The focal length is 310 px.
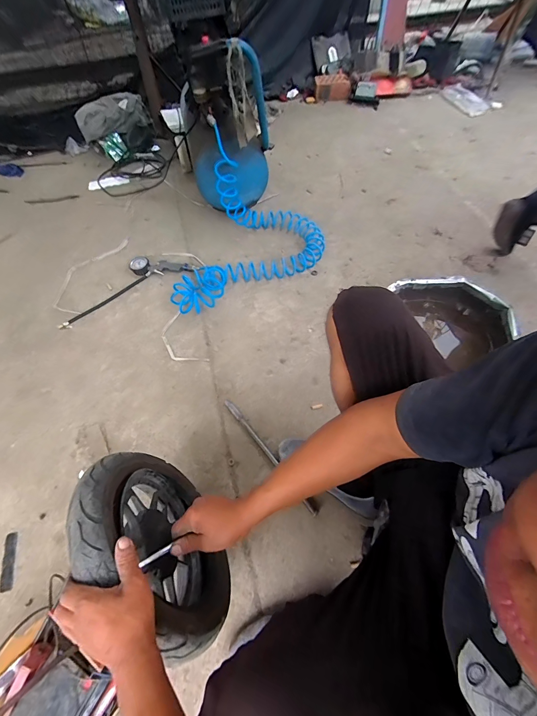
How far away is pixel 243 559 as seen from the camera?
67.8 centimetres

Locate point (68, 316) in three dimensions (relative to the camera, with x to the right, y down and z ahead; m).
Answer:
(-0.669, -0.138, 1.025)

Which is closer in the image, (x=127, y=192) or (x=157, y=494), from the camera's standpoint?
(x=157, y=494)

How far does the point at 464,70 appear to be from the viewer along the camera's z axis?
108.4cm

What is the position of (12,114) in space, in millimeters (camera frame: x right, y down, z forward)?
(-1220, -1163, 1459)

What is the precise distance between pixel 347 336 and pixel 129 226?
110.7 cm

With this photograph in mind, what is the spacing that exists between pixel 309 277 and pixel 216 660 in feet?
3.342

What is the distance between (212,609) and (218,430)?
0.393 meters

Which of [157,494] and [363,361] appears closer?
[363,361]

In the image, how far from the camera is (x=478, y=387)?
0.921ft

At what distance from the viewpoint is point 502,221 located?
872 millimetres

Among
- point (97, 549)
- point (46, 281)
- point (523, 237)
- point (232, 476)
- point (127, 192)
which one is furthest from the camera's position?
point (127, 192)

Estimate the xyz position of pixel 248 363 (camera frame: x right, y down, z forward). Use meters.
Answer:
(-0.060, 0.018, 0.922)

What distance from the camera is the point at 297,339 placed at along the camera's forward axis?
3.152 ft

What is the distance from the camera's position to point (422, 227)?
1.093m

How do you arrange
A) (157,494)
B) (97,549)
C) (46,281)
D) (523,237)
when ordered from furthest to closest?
(46,281)
(523,237)
(157,494)
(97,549)

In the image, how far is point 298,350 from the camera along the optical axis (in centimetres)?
94.0

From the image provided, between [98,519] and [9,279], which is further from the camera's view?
[9,279]

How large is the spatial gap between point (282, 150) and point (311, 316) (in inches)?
31.94

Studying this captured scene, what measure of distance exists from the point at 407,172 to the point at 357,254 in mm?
434

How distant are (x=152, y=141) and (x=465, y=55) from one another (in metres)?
1.304

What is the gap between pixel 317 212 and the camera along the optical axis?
46.02 inches

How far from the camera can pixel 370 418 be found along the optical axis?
0.393m
